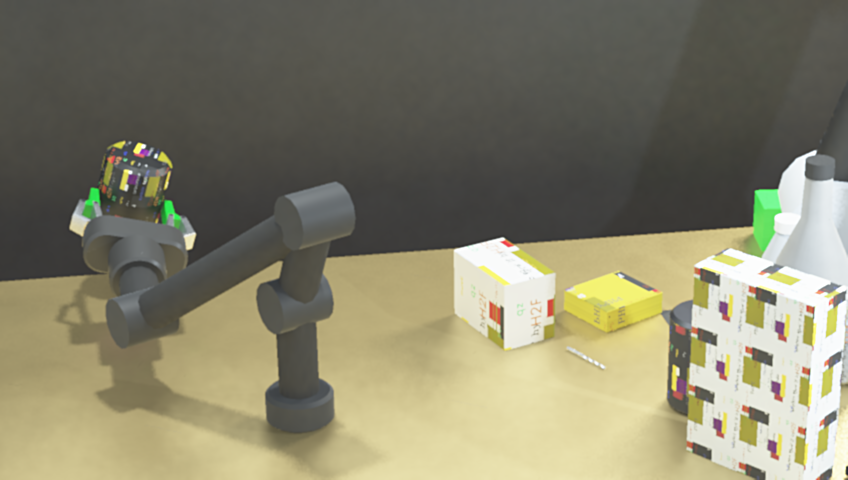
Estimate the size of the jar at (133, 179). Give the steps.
Real size ≈ 9.4 cm
Edges: (124, 217), (142, 143)
Apparent size = √((142 − 124)² + (217 − 143)²) = 76 px
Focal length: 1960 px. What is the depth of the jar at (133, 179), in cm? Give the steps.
Depth = focal length × real size ÷ apparent size = 1960 × 9.4 ÷ 76 = 242.4 cm
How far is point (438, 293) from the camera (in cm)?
240.8
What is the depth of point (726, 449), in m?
2.009
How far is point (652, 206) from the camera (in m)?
2.763
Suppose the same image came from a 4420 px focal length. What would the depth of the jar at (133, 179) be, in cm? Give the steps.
Depth = focal length × real size ÷ apparent size = 4420 × 9.4 ÷ 76 = 546.7 cm
